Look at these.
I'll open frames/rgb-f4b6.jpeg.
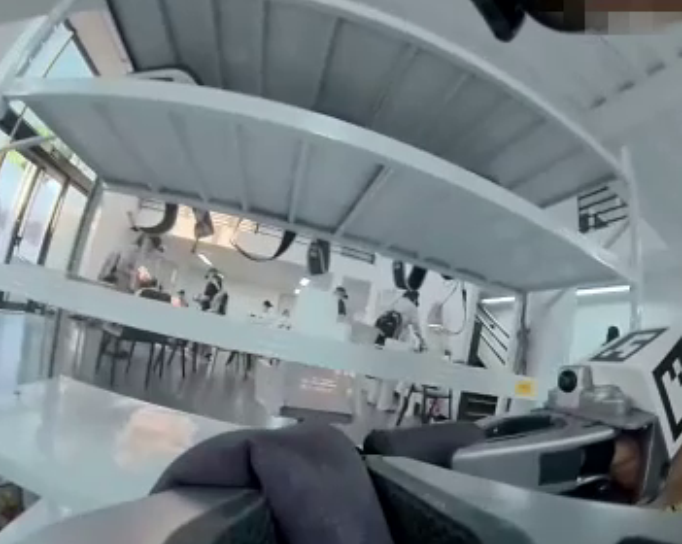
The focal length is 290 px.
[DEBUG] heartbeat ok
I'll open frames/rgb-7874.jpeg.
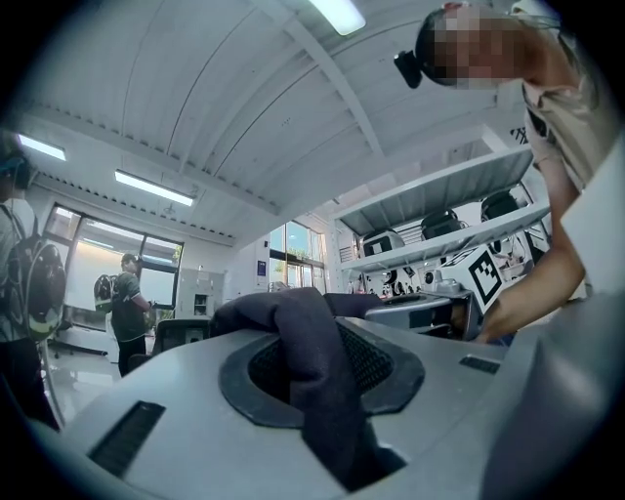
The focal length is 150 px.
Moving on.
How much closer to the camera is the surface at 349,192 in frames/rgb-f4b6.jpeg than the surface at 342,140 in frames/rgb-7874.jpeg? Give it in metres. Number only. 0.695
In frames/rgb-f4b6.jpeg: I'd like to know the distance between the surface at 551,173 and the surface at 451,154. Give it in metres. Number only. 0.439
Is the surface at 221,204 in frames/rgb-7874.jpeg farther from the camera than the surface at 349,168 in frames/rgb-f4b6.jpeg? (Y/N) Y
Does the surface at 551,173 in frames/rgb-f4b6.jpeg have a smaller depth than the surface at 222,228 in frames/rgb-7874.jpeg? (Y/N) Y
